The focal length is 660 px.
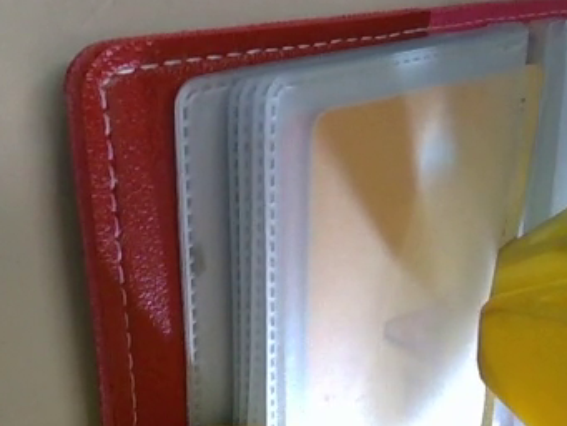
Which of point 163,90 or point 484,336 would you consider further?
point 484,336

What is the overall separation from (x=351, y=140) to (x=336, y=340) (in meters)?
0.030

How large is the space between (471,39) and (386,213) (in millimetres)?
30

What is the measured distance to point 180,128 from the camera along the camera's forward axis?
0.246ft

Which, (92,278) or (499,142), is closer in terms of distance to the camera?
(92,278)

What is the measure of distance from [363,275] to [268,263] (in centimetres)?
2.1

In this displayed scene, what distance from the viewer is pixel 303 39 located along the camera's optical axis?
8.5 centimetres

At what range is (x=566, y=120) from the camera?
12.9 cm

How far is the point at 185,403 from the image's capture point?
0.087 m

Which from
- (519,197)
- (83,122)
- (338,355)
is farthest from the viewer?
(519,197)

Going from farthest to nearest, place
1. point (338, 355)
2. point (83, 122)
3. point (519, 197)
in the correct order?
1. point (519, 197)
2. point (338, 355)
3. point (83, 122)

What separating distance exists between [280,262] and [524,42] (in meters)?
0.059

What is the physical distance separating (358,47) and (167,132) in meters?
0.033

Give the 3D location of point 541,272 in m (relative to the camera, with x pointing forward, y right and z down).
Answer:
(0.113, 0.043, 0.010)

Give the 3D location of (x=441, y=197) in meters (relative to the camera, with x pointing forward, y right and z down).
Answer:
(0.107, 0.025, -0.002)

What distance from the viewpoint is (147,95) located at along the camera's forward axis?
0.072m

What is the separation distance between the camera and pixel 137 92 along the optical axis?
71 mm

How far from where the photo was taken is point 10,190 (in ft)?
0.226

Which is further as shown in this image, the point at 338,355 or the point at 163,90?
the point at 338,355

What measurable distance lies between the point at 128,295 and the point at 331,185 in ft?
0.101

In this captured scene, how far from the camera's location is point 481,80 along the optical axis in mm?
106

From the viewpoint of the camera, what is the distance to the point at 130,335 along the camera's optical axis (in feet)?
0.258

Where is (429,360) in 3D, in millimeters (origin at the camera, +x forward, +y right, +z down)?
(118, 26, 26)
